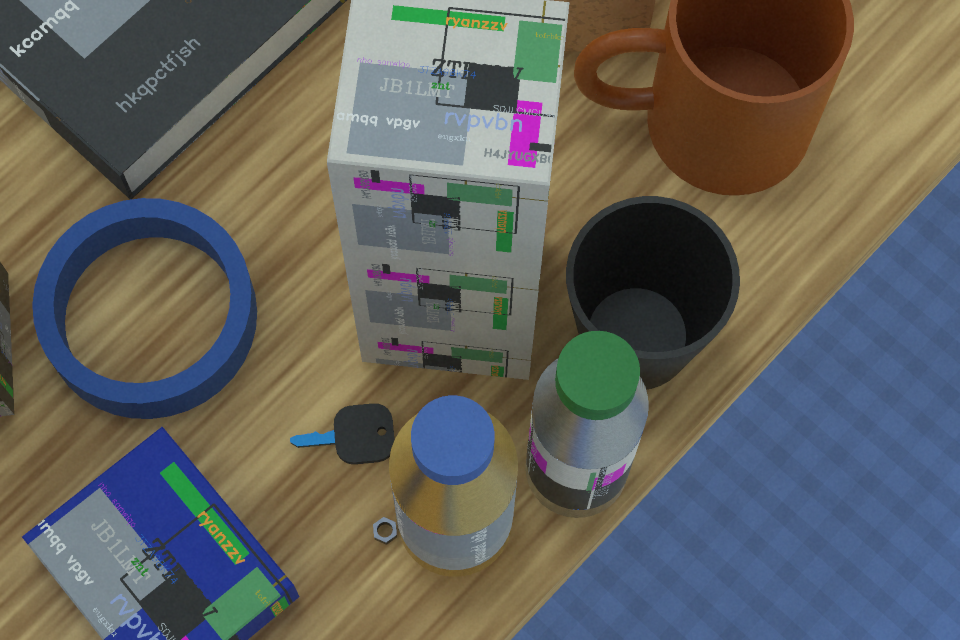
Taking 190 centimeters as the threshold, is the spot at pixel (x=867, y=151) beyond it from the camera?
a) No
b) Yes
a
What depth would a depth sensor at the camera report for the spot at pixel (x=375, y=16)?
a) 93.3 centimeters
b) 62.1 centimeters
b
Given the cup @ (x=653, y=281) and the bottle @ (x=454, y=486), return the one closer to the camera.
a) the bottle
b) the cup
a
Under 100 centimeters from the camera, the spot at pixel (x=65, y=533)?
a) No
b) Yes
b
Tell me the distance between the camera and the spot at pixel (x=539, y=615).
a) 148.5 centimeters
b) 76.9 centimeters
a
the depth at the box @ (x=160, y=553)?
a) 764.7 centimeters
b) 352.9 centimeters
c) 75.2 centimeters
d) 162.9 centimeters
c
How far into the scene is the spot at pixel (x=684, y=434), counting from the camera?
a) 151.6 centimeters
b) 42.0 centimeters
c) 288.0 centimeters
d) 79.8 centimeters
d
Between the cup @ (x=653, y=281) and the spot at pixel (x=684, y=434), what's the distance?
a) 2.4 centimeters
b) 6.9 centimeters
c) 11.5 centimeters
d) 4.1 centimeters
b
